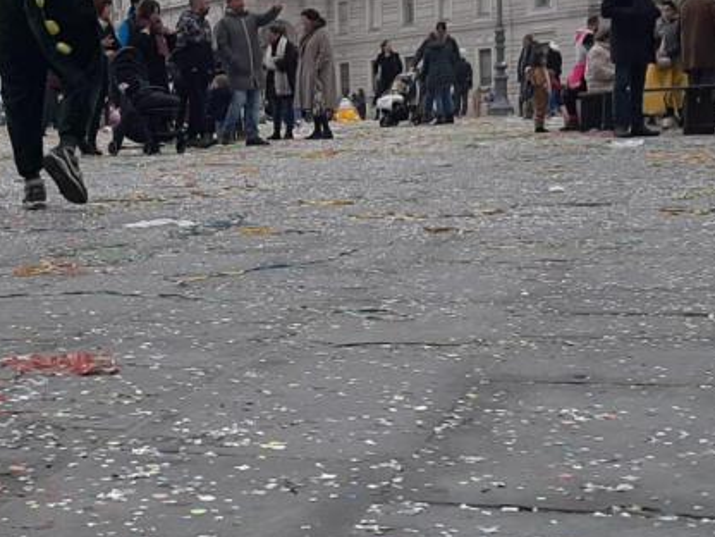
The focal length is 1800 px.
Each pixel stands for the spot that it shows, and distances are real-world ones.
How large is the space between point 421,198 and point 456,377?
18.6ft

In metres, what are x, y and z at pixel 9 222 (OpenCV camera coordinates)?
(-1.52, -0.20, 7.81)

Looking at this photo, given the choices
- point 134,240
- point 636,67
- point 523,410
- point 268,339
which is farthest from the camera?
point 636,67

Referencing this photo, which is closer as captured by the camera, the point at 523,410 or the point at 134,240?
the point at 523,410

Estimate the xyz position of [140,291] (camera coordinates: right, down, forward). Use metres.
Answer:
(-0.60, 0.07, 5.00)

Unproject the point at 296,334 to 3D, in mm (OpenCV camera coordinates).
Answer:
(-140, 151, 4134)

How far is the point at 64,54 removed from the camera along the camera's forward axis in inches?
328

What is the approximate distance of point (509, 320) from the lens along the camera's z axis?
4.35 meters

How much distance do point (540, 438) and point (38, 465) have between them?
0.80 metres

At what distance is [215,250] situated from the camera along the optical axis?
6.27 m

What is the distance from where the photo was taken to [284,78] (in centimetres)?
2134

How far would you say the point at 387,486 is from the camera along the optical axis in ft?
8.59

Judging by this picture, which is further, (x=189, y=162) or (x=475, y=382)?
(x=189, y=162)

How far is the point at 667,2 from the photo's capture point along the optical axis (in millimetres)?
21205

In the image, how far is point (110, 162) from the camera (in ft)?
50.2

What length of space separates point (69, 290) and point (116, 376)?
5.06 ft

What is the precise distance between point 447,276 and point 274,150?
12.8 m

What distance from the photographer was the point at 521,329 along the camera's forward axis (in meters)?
4.20

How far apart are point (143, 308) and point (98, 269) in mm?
1050

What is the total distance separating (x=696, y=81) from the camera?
18.0 metres

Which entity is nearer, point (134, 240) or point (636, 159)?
point (134, 240)

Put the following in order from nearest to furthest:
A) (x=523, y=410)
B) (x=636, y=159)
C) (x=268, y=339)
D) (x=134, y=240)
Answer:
1. (x=523, y=410)
2. (x=268, y=339)
3. (x=134, y=240)
4. (x=636, y=159)

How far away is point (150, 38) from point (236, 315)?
13.3 meters
